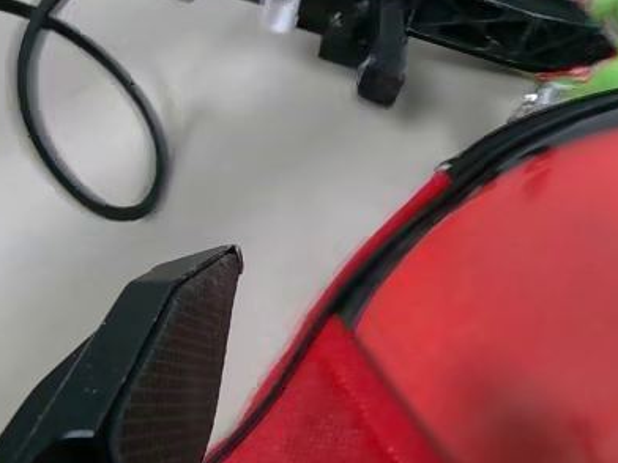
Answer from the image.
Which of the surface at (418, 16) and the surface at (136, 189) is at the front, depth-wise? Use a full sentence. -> Weighing the surface at (418, 16) against the surface at (136, 189) for camera distance, the nearer is the surface at (418, 16).
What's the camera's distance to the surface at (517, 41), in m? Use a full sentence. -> Measured from the camera, the surface at (517, 41) is 0.201 metres away.
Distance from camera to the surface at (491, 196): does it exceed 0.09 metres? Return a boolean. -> true
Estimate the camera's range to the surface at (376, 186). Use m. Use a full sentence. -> The surface at (376, 186) is at a depth of 0.217 metres.
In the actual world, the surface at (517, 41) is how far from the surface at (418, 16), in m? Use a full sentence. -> The straight-line distance between the surface at (517, 41) and the surface at (418, 16) is 0.035 metres.
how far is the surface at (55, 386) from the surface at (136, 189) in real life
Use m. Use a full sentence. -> The actual distance between the surface at (136, 189) and the surface at (55, 386) is close to 0.177 metres.
